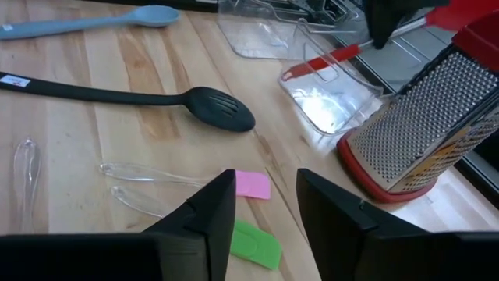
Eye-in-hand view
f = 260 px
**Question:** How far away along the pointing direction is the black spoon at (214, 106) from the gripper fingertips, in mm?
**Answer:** 225 mm

